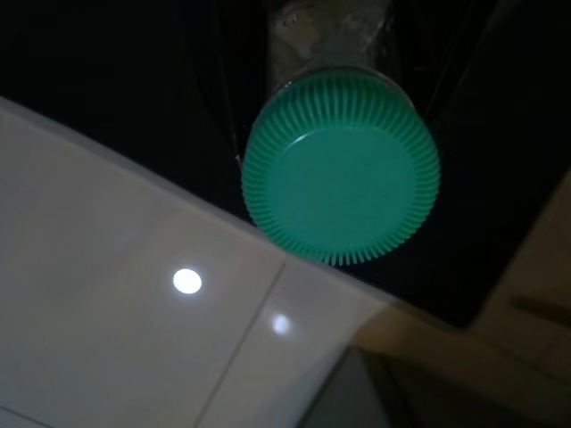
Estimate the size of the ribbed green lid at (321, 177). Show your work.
Actual span ≈ 3.7 cm
Edge pixels: (252, 217), (421, 121)
Span in pixels = √((421 - 252)² + (217 - 121)²) = 194 px
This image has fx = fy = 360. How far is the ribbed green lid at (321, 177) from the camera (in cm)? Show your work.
Distance from the camera = focal length · actual span / span in pixels = 360 · 3.7 / 194 = 6.9 cm
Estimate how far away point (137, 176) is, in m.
0.582
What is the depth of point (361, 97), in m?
0.061
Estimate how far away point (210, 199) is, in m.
0.603
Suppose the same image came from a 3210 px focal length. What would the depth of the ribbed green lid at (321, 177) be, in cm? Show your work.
Distance from the camera = focal length · actual span / span in pixels = 3210 · 3.7 / 194 = 61.2 cm
